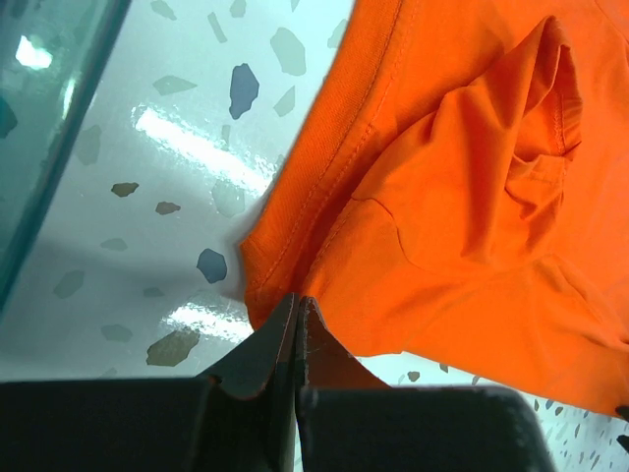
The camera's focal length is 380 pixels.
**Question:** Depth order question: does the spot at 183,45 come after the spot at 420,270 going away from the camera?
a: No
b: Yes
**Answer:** a

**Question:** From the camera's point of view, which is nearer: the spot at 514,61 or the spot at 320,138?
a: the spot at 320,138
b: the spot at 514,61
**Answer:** a

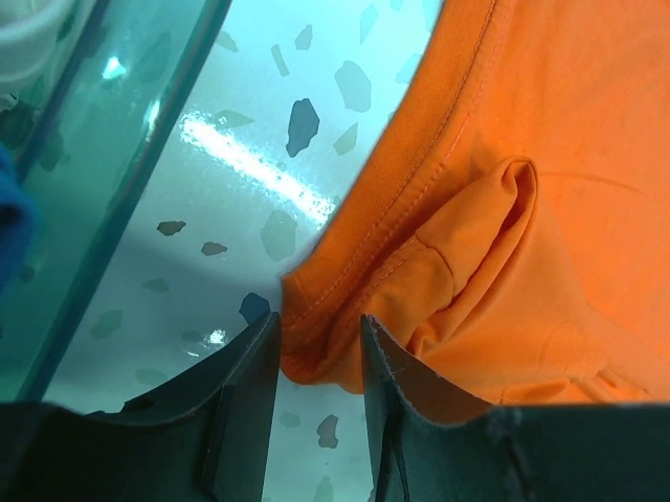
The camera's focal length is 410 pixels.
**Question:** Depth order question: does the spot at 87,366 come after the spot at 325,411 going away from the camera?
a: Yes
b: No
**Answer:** b

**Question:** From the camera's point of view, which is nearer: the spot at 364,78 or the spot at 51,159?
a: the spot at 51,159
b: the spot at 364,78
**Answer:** a

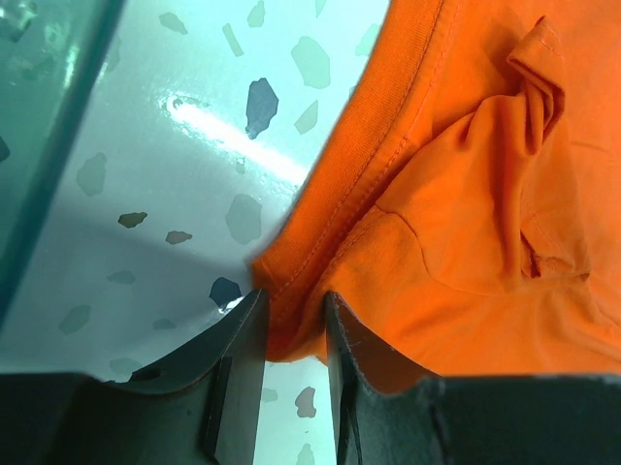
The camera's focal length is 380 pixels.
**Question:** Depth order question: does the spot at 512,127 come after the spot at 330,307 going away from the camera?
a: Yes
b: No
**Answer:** a

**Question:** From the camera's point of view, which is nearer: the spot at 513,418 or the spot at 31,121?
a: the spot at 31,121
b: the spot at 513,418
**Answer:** b

